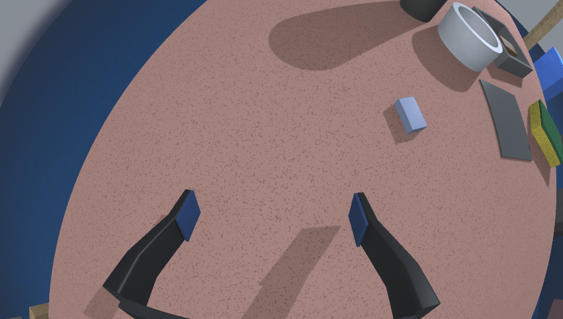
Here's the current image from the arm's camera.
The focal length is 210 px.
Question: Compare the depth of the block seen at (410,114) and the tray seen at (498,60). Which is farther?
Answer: The tray

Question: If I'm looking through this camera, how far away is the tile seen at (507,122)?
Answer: Roughly 16.7cm

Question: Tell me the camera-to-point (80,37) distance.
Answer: Roughly 113.6cm

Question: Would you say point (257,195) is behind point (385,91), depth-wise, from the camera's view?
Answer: No

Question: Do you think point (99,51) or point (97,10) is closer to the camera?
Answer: Point (99,51)

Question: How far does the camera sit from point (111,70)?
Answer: Roughly 97.8cm

